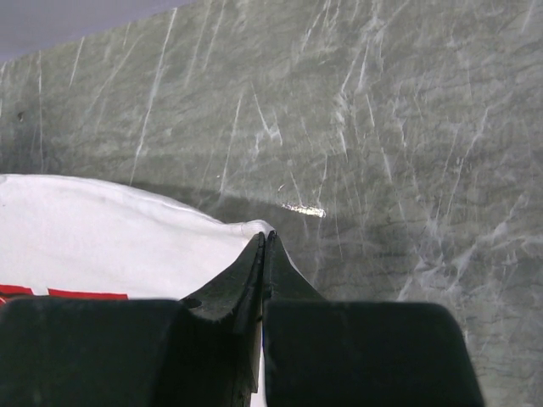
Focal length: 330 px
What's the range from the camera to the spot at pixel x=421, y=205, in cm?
23.2cm

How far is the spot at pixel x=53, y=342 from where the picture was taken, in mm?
31mm

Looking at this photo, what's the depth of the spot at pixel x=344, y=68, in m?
0.262m

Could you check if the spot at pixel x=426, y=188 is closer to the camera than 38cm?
yes

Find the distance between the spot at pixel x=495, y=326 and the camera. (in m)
0.209m

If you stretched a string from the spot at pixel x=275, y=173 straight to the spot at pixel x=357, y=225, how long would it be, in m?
0.081m

